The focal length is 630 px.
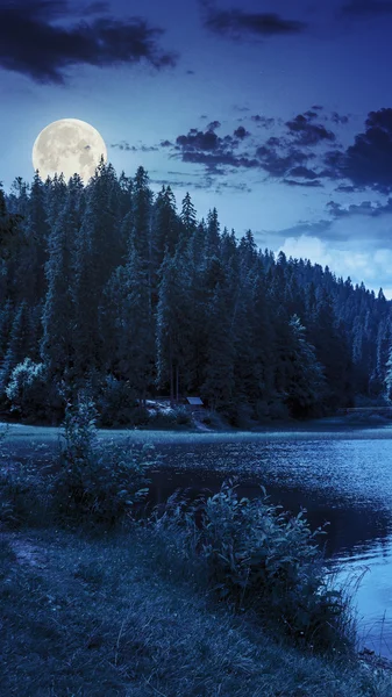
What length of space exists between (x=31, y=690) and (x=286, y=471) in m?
28.4

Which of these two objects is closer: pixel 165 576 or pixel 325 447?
pixel 165 576

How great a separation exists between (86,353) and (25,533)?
2396 inches

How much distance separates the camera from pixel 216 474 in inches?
1129

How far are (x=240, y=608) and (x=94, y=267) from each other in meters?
69.4

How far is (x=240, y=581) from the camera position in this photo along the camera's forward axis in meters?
8.61

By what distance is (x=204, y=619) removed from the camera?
756cm

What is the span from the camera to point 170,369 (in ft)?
249

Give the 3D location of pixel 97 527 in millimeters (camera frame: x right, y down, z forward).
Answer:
(-1730, 3145, 11102)

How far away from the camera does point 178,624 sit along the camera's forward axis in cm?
698

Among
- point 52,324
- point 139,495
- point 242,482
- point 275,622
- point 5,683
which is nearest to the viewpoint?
point 5,683

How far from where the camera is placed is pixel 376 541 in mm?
17062

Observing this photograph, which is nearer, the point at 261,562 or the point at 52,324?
the point at 261,562

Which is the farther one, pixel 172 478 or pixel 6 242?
pixel 172 478

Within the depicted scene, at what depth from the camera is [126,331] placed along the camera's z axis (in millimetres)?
67875

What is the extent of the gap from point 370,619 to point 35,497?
6.28 m

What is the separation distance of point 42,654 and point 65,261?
230ft

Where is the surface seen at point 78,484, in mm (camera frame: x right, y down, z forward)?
(-2150, 2501, 11609)

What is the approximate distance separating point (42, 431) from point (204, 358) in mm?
31318

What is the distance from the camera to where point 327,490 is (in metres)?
26.3

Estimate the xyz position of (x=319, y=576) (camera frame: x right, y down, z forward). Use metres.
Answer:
(1.91, 3.54, 9.84)

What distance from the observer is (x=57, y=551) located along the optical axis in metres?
9.20

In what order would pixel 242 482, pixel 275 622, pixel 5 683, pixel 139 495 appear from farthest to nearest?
1. pixel 242 482
2. pixel 139 495
3. pixel 275 622
4. pixel 5 683
